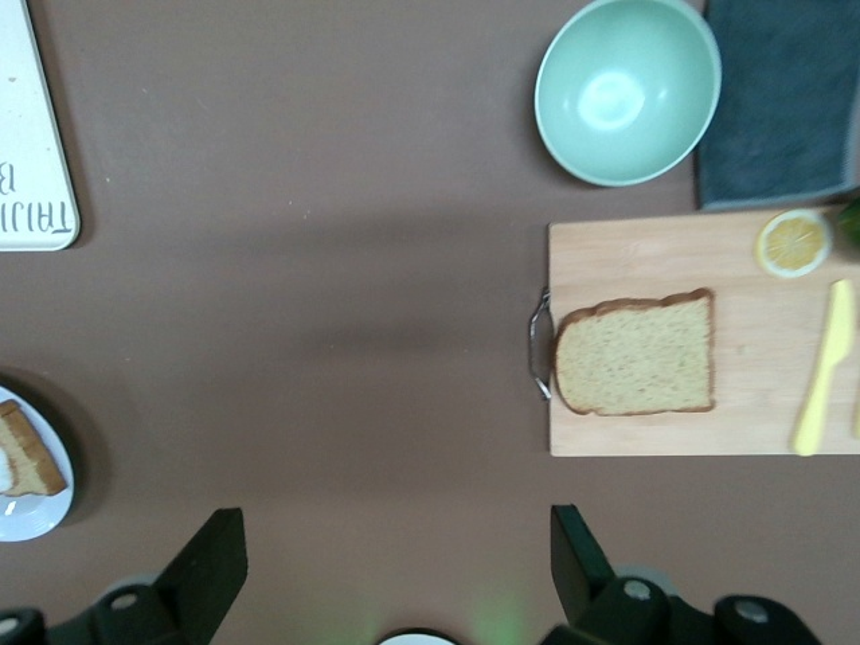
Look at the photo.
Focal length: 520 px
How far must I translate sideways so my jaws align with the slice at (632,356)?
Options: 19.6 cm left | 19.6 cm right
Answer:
19.6 cm right
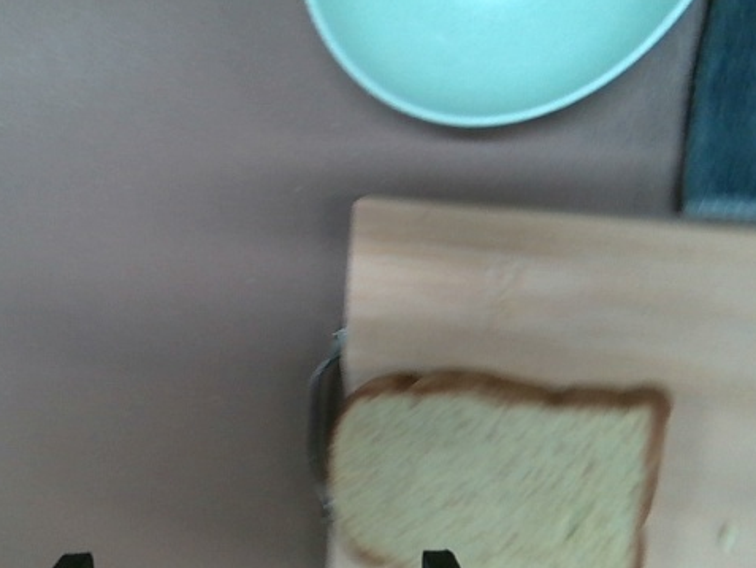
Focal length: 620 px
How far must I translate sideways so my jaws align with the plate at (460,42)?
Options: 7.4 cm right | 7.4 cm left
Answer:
7.4 cm right
